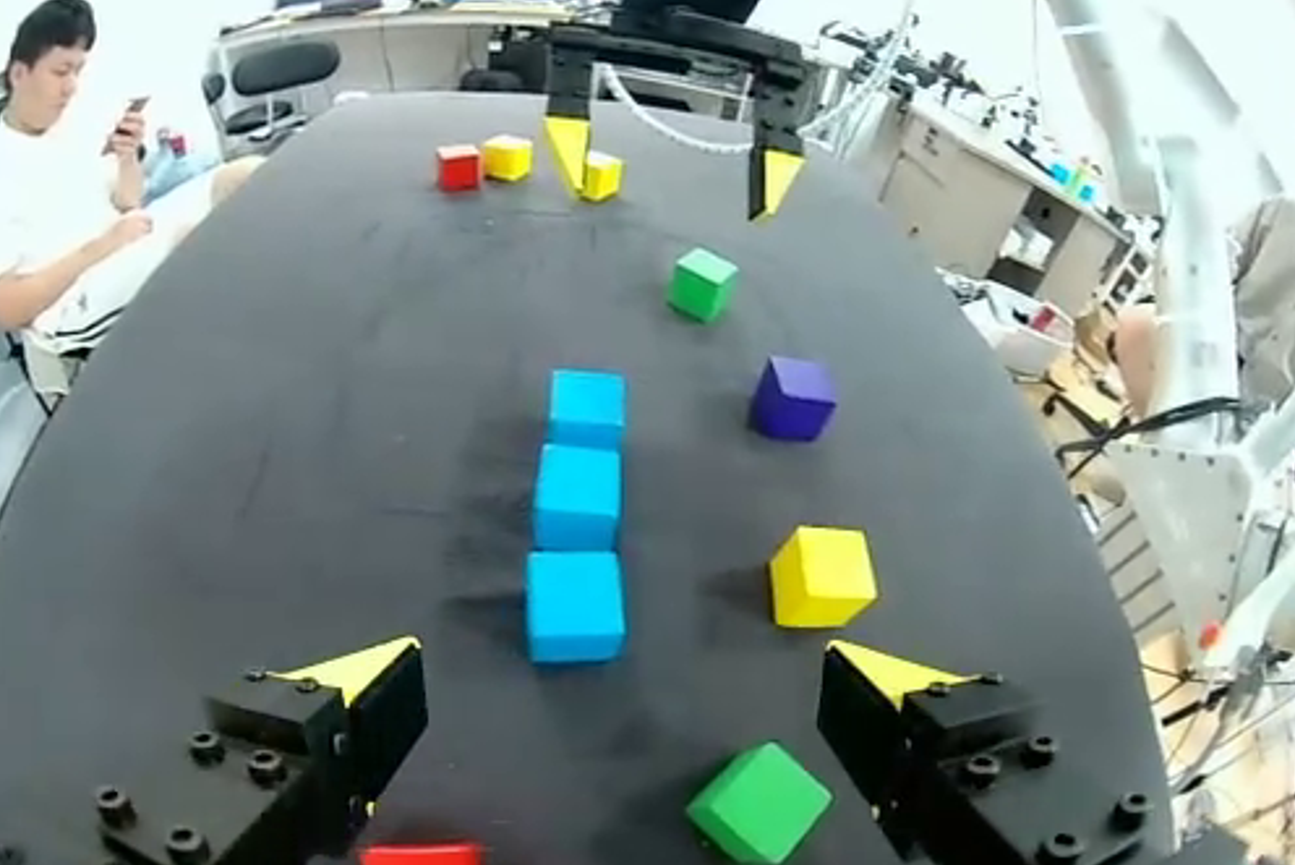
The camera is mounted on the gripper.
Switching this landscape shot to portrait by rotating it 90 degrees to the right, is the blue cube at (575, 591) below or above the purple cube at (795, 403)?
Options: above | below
above
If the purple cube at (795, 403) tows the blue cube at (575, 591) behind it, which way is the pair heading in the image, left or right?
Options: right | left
right
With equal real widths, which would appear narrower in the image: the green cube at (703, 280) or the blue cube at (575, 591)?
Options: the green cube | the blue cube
the green cube
